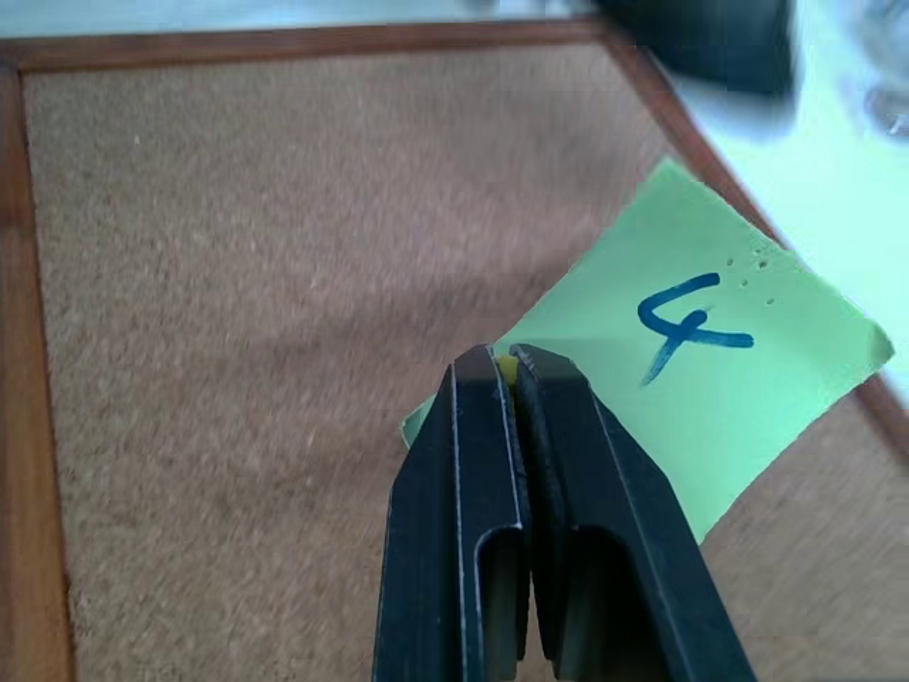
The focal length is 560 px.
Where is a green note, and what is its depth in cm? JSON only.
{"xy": [715, 404], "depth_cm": 10.3}
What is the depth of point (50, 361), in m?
0.157
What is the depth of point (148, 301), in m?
0.171
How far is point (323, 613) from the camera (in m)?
0.141
